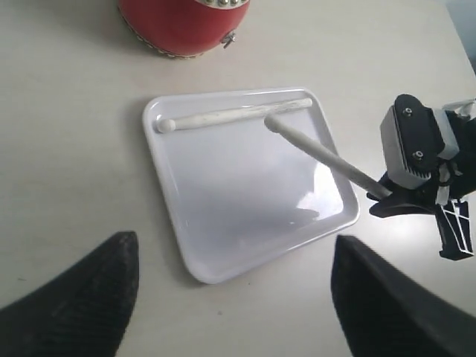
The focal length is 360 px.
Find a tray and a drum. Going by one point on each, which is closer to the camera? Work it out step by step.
Tray: pixel (248, 198), depth ≈ 40.7 cm
Drum: pixel (181, 27), depth ≈ 35.9 cm
Compare the depths: 35.9 < 40.7
Closer: drum
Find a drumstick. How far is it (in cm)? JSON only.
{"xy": [213, 118], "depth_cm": 40.9}
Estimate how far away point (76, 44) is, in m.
0.362
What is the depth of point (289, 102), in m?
0.483
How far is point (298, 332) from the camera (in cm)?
38.7
